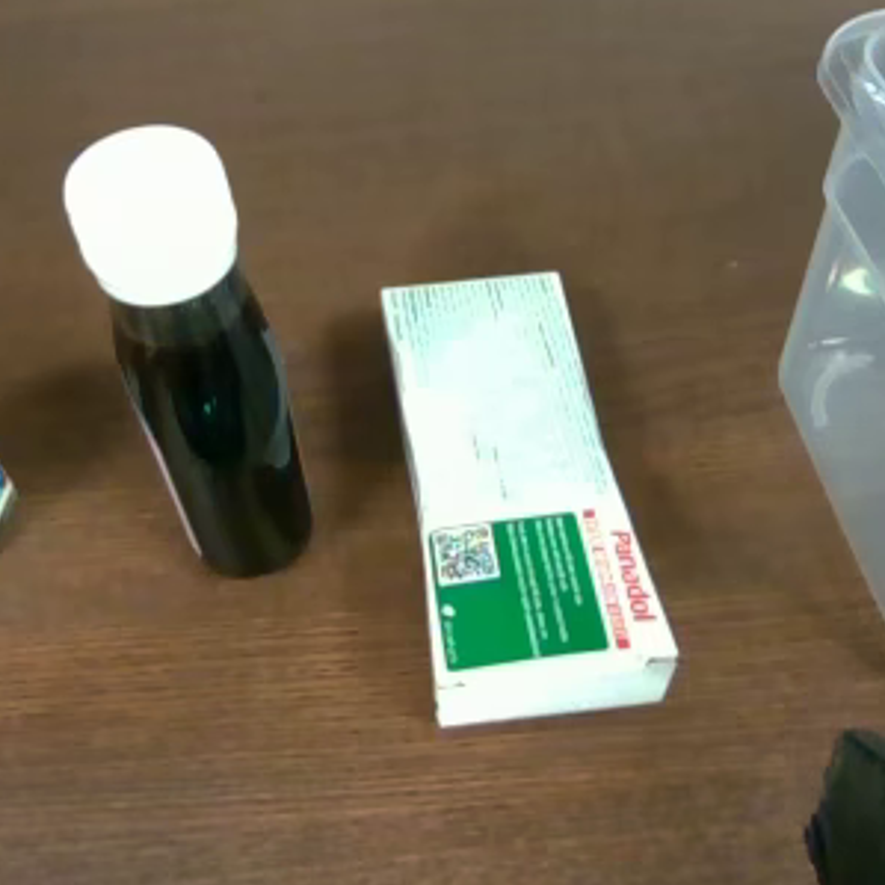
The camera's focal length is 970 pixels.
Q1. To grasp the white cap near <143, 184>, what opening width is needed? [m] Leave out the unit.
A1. 0.029

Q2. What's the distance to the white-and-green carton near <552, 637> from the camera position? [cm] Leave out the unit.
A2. 20.2

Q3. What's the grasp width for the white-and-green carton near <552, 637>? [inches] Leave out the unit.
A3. 1.8

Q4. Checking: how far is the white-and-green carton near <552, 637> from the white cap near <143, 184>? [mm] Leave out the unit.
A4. 121

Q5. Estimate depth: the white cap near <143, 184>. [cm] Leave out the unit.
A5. 17.5

